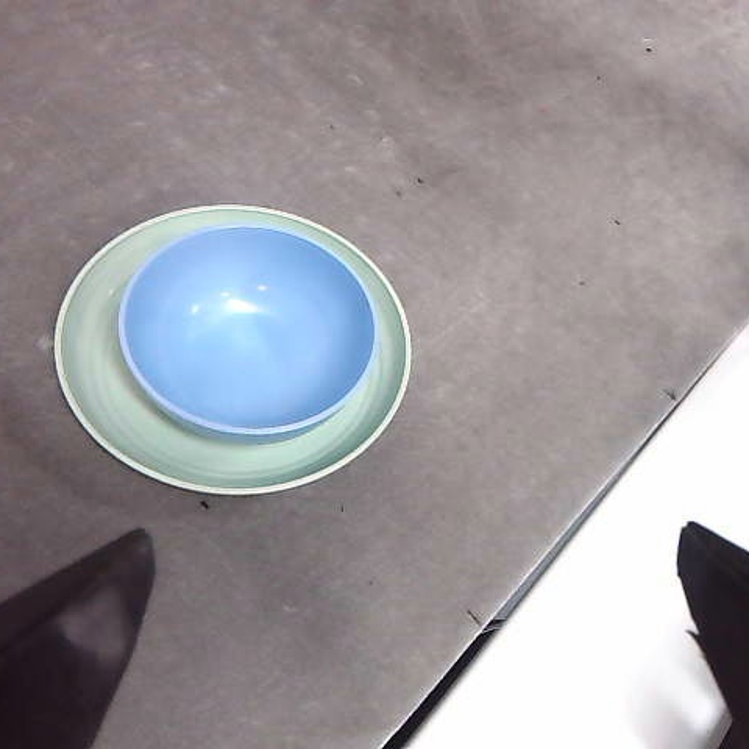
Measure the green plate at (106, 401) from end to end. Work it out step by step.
Actual size ≈ 20.1 cm
Opposite edges: (55, 349), (409, 349)
Apparent size = 409 − 55 = 354 px
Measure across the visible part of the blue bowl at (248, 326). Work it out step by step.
Actual size ≈ 14.2 cm
Opposite edges: (119, 313), (374, 350)
Apparent size = √((374 − 119)² + (350 − 313)²) = 258 px
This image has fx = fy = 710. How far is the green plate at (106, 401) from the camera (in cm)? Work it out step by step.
Distance = focal length × actual size / apparent size = 710 × 20.1 / 354 = 40.3 cm
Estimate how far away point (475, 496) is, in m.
0.42
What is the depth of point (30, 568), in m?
0.35
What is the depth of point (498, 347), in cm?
48.3
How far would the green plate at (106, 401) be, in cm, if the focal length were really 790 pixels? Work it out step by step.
Distance = focal length × actual size / apparent size = 790 × 20.1 / 354 = 44.9 cm
